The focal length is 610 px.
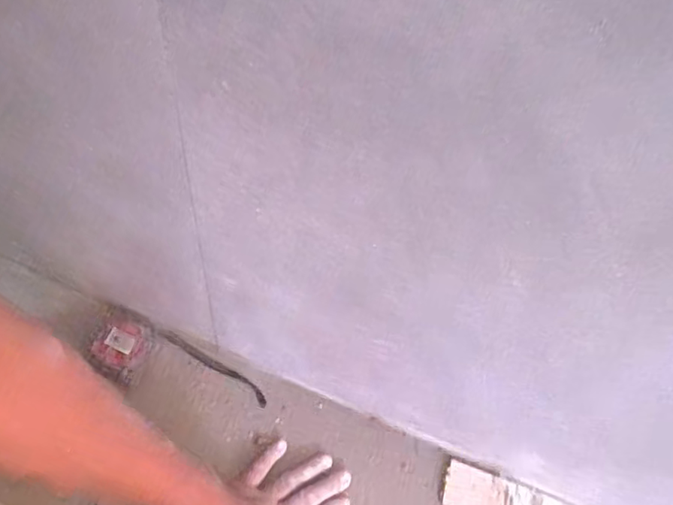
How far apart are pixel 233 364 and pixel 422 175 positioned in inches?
16.24

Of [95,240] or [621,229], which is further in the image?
[95,240]

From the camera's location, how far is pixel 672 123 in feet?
0.886

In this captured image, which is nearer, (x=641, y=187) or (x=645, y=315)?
(x=641, y=187)

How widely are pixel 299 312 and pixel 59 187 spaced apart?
0.243m

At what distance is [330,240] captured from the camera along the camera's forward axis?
0.420 meters

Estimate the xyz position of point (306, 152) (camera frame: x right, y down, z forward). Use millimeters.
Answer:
(-18, -60, 360)

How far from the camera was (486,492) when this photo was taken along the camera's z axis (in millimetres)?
611

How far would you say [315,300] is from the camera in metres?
0.492

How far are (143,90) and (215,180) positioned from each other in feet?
0.257

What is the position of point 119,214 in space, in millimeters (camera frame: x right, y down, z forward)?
(-193, -34, 525)

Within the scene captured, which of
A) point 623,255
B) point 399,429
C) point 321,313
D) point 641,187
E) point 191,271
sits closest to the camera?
point 641,187

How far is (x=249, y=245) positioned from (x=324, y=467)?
266 mm

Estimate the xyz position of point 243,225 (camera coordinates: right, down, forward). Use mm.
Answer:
(-70, -21, 450)

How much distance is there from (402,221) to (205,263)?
0.225 metres

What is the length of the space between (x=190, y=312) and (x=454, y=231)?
35.6cm

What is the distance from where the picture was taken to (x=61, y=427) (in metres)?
0.368

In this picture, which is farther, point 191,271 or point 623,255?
point 191,271

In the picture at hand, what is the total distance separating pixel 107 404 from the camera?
1.278 feet

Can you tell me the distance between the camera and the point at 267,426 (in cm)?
64.1

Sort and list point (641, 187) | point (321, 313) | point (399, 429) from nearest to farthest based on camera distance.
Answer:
point (641, 187) → point (321, 313) → point (399, 429)

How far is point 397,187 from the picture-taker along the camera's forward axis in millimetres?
351

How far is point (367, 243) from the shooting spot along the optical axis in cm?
40.5
